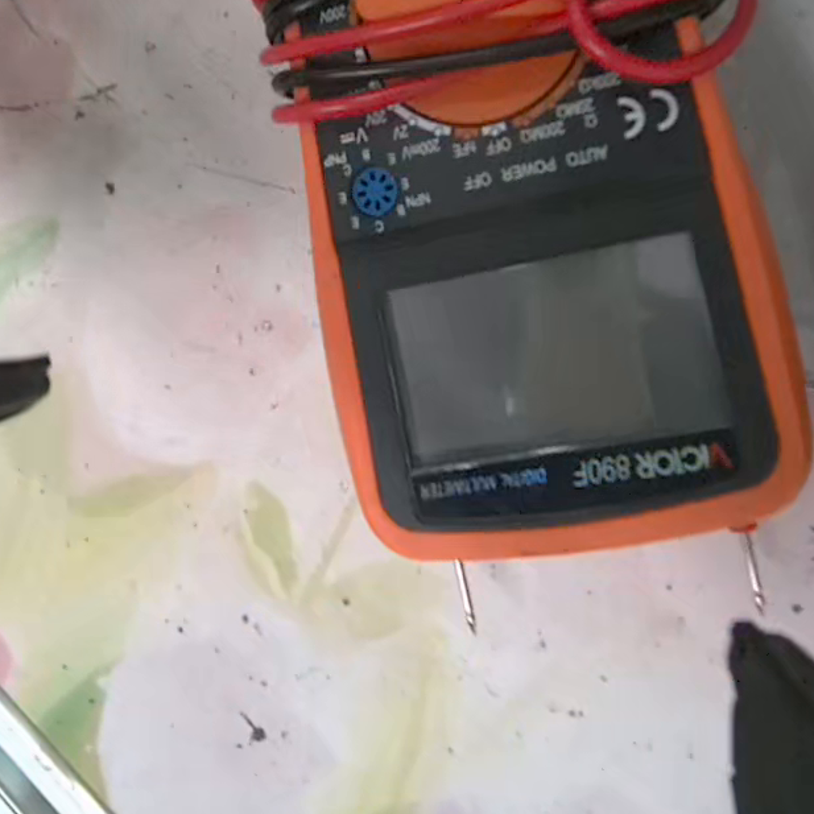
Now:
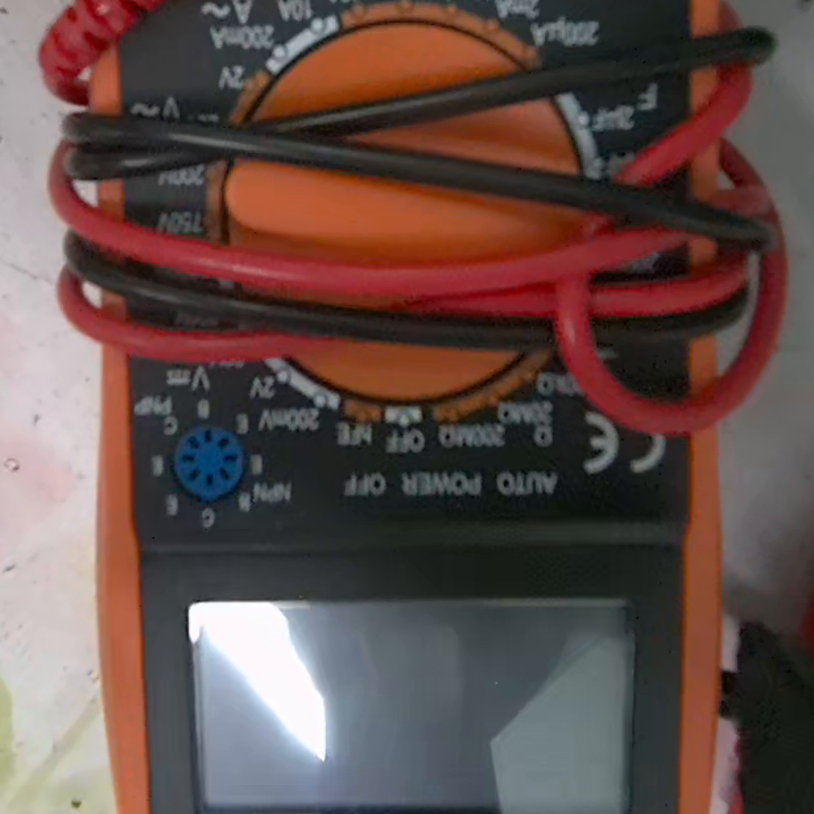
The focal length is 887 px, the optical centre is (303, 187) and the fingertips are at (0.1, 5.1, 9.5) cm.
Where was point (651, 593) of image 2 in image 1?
[700, 222]
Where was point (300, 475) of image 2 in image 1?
[434, 185]
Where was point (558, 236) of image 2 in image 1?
out of view
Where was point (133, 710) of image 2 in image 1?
[352, 385]
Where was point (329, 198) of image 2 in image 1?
out of view
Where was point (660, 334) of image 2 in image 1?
[650, 18]
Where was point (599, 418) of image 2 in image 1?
[626, 98]
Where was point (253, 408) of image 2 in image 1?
[397, 146]
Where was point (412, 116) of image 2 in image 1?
out of view
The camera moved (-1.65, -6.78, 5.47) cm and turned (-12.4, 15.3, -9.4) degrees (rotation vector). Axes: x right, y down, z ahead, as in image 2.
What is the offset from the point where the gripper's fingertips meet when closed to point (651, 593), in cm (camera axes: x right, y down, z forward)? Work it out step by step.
Same point in image 1: (700, 222)
Lens distortion: small
With the camera's turn undone = (700, 222) rotated by (12.4, -15.3, 9.4) degrees = (448, 75)
Disparity in y = 75 − 593 = -518 px
Pixels from centre = 75 − 187 = -112 px
Depth = (focal length × move down − pixels from centre × move ahead) / disparity = (887 × (-6.78) − (-112) × 5.47) / (-518) = (-6013.86 − (-612.64)) / (-518) = -5401.22 / (-518) = 10.4 cm
Right of the camera ≈ 4.1 cm
Down from the camera ≈ 4.4 cm
From the fingertips = (right, down, depth) − fingertips = (4.1, 4.4, 10.4) − (0.1, 5.1, 9.5) = (4.0, -0.7, 0.9) cm
Would closing now pinch that exact spot? maybe
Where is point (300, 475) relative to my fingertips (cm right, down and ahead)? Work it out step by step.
Same point in image 1: (434, 185)
Lens distortion: small
With the camera's turn undone = (434, 185) rotated by (12.4, -15.3, 9.4) degrees = (211, -8)
Disparity in y = -8 − 475 = -483 px
Pixels from centre = -8 − 187 = -195 px
Depth = (focal length × move down − pixels from centre × move ahead) / disparity = (887 × (-6.78) − (-195) × 5.47) / (-483) = (-6013.86 − (-1066.65)) / (-483) = -4947.21 / (-483) = 10.2 cm
Right of the camera ≈ 0.0 cm
Down from the camera ≈ 3.1 cm
From the fingertips = (right, down, depth) − fingertips = (0.0, 3.1, 10.2) − (0.1, 5.1, 9.5) = (-0.1, -2.0, 0.7) cm
Would closing now pinch that exact spot? maybe
